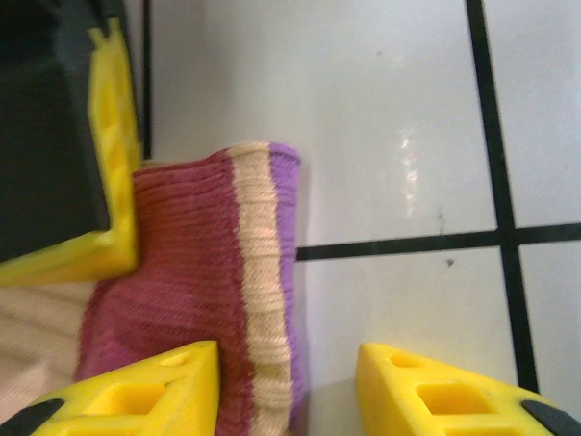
- measured depth of the striped cuff at (267, 278): 87 mm
- range point (126, 295) to the striped cuff at (267, 278): 41 mm
- real distance point (549, 43) to point (74, 386): 124 mm
- point (525, 36) or point (74, 386) nearer camera: point (74, 386)
- camera range to point (243, 62): 116 mm
- point (129, 374) depth from viewpoint: 72 mm
- point (549, 43) camera depth: 89 mm
